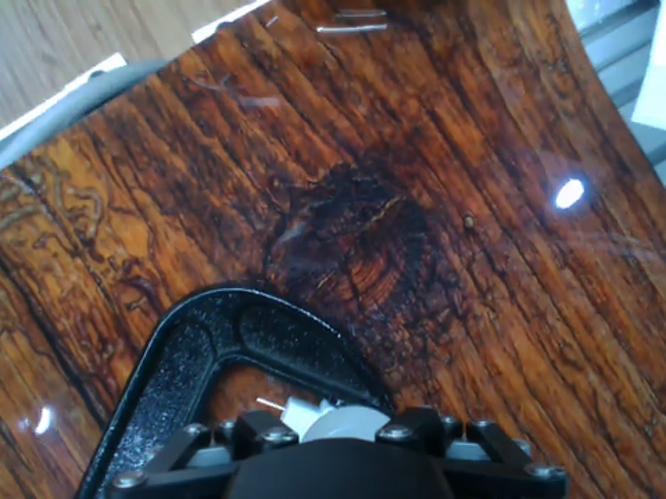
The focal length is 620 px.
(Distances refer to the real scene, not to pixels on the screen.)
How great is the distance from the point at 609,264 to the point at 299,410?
0.197 m

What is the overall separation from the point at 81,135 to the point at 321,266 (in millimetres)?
149

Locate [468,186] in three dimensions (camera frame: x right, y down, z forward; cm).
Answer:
(7.7, -3.6, 35.6)

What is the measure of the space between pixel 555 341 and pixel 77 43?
3.638 ft

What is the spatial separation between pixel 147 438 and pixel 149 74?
0.665ft

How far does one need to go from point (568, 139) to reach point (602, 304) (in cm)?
9.8

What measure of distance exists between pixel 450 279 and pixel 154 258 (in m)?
0.168

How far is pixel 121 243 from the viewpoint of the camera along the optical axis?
35.2 cm

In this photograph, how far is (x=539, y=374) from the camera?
364 millimetres

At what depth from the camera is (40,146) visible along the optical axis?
1.117ft

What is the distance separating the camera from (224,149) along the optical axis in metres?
0.350

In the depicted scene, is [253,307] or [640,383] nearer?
[253,307]

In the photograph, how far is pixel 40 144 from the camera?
1.119ft

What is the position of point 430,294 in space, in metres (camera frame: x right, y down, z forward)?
(0.056, 0.026, 0.360)

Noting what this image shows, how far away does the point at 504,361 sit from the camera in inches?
14.31

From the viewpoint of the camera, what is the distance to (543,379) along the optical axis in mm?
365

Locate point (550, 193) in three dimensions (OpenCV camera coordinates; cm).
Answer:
(12.5, -3.2, 35.8)

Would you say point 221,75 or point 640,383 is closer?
point 221,75

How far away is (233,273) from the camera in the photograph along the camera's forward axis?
35.5 centimetres

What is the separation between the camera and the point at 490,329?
36.2 centimetres
